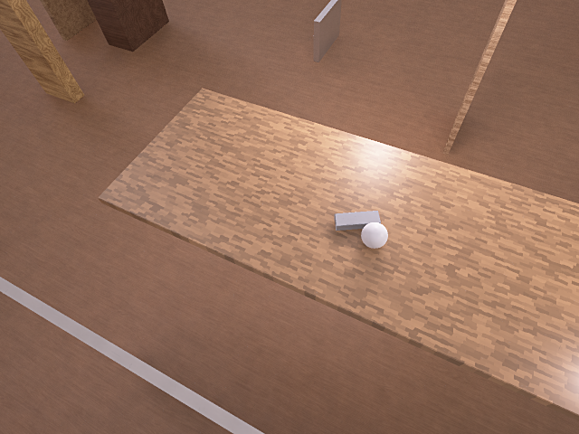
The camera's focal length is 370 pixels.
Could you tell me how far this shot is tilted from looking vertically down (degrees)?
34

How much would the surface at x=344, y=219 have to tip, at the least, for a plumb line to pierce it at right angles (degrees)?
0

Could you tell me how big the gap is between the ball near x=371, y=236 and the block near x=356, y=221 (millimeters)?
10

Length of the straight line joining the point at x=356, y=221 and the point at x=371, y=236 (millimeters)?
80

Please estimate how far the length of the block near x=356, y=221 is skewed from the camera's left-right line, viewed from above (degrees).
3

